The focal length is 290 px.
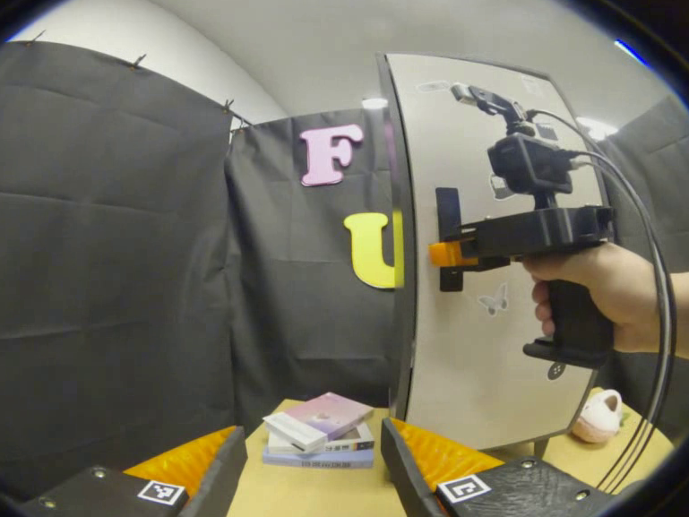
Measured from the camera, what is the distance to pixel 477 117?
1.354ft

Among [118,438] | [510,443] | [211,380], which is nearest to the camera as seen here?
[510,443]

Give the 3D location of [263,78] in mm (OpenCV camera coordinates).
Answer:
(-692, -2012, 2193)

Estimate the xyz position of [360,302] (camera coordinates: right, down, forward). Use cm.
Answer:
(6.5, 19.2, 109.7)

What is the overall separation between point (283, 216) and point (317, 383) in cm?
81.8

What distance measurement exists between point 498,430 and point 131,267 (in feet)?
3.520

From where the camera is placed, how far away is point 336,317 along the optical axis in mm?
1097

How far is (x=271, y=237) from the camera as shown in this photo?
1.177 m

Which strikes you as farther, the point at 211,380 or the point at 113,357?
the point at 211,380

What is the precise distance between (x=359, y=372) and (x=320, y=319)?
28.8 centimetres

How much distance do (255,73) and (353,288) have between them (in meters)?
2.506

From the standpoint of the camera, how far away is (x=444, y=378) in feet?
1.331

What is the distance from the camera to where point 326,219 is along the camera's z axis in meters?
1.198

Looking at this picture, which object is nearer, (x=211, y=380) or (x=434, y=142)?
(x=434, y=142)

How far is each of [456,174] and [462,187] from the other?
2.6 centimetres

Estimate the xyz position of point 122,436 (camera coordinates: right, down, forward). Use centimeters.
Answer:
(-66.6, 62.2, 51.3)

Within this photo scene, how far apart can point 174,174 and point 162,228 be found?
26.0 cm

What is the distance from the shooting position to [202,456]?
88 millimetres

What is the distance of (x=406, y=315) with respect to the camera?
1.419ft

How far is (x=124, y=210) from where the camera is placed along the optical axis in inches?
27.56

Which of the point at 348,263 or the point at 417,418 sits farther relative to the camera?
the point at 348,263

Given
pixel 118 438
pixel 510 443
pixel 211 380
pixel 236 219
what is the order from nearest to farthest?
1. pixel 510 443
2. pixel 118 438
3. pixel 211 380
4. pixel 236 219

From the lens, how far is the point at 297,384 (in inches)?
42.38
